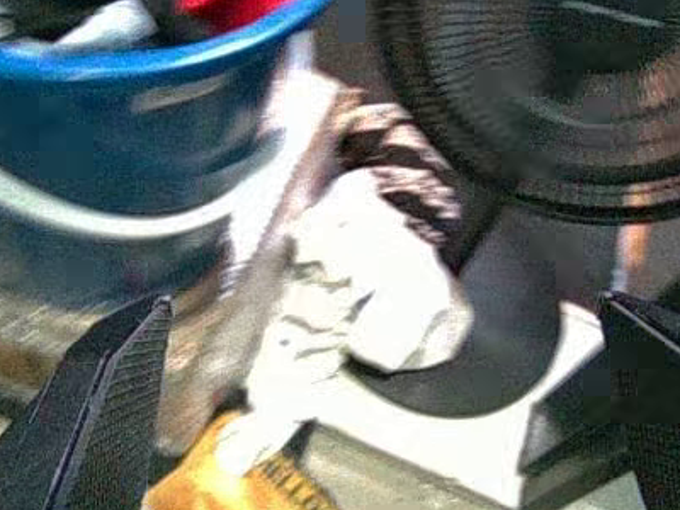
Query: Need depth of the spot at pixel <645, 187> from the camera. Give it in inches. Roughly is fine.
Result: around 21in
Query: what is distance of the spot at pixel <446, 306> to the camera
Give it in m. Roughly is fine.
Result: around 0.78m
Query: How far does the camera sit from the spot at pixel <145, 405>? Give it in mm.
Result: around 101mm
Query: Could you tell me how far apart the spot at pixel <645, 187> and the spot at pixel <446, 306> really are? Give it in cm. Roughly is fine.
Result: around 29cm
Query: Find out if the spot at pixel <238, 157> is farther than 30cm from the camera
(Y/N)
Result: Y
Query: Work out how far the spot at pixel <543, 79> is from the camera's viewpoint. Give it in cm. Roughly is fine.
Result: around 52cm
